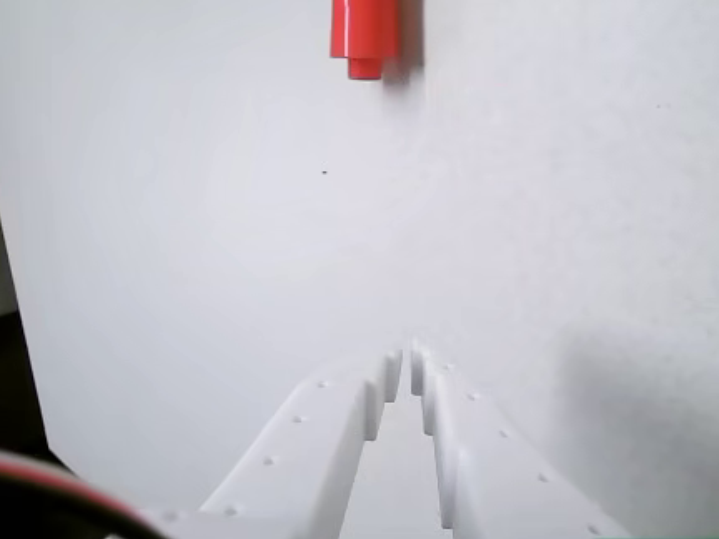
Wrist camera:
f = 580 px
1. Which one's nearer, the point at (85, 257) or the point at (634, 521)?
point at (634, 521)
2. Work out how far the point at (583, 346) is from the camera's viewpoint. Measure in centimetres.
13.5
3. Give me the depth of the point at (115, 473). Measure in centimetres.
39.7
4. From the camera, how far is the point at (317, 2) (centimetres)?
16.5
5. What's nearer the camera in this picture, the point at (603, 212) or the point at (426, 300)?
point at (603, 212)
